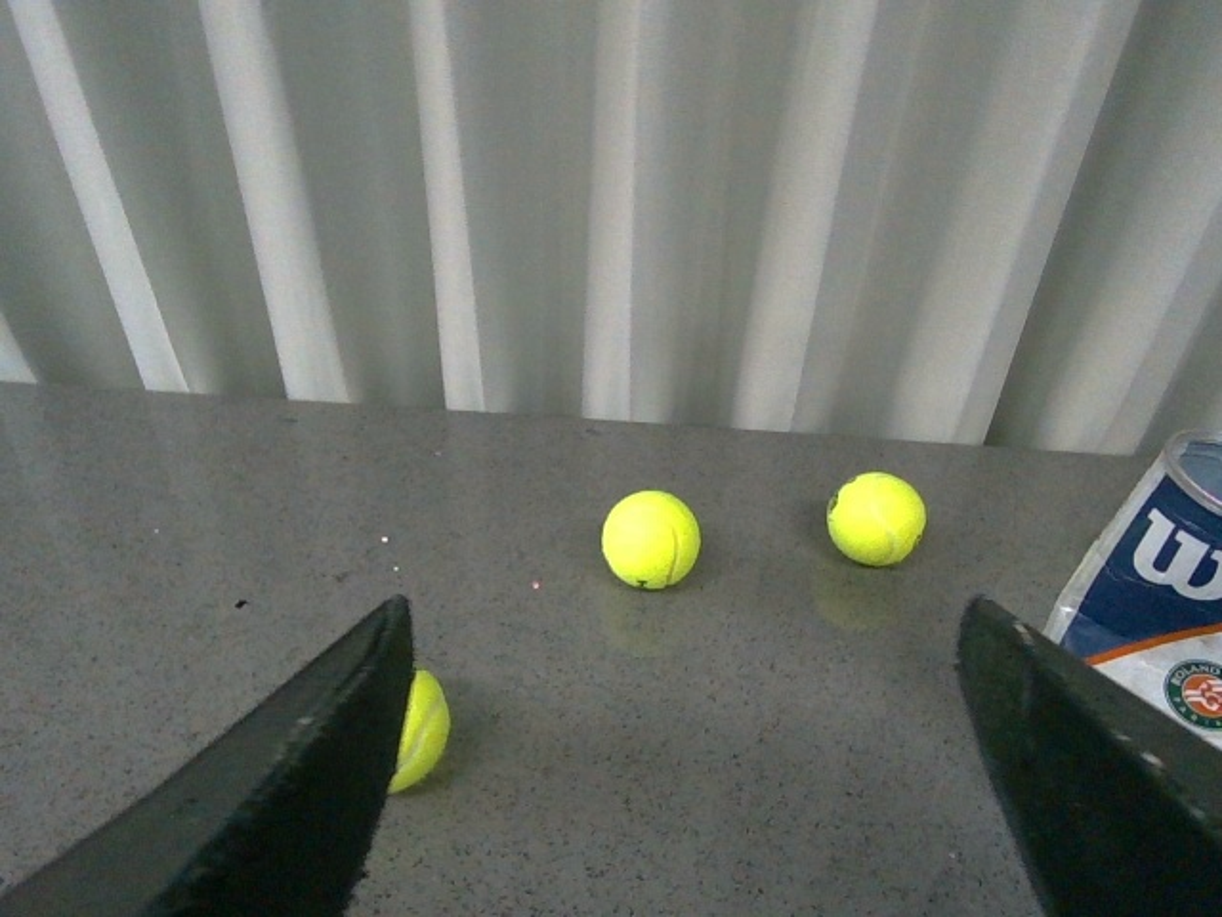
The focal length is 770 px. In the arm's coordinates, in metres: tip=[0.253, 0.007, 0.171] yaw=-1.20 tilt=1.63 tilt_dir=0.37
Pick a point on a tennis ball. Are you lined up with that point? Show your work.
Tennis ball: at (652, 530)
Where the gripper would land if lowered straight down: below the picture
Gap right in the picture ~ 0.026 m
Gap up in the picture ~ 0.353 m
Picture right, in the arm's axes = (cos(yaw), sin(yaw)) = (cos(-1.20), sin(-1.20)) = (0.362, -0.932)
Picture up, in the arm's axes = (-sin(yaw), cos(yaw)) = (0.932, 0.362)
Move = gap right * picture right + gap up * picture up = 0.026 * (0.362, -0.932) + 0.353 * (0.932, 0.362) = (0.338, 0.104) m
Goal = tip + move = (0.253, 0.007) + (0.338, 0.104) = (0.591, 0.111) m
Distance to move = sqrt(0.338**2 + 0.104**2) = 0.354 m
Lined up (within 0.02 m)? 0.354 >= 0.02, so no
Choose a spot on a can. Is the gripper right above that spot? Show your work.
Can: at (1138, 610)
Where the gripper would land if lowered straight down: below the picture
Gap right in the picture ~ 0.224 m
Gap up in the picture ~ 0.182 m
Picture right, in the arm's axes = (cos(yaw), sin(yaw)) = (cos(-1.20), sin(-1.20)) = (0.362, -0.932)
Picture up, in the arm's axes = (-sin(yaw), cos(yaw)) = (0.932, 0.362)
Move = gap right * picture right + gap up * picture up = 0.224 * (0.362, -0.932) + 0.182 * (0.932, 0.362) = (0.251, -0.143) m
Goal = tip + move = (0.253, 0.007) + (0.251, -0.143) = (0.504, -0.136) m
Distance to move = sqrt(0.251**2 + (-0.143)**2) = 0.289 m
Lined up (within 0.02 m)? 0.289 >= 0.02, so no
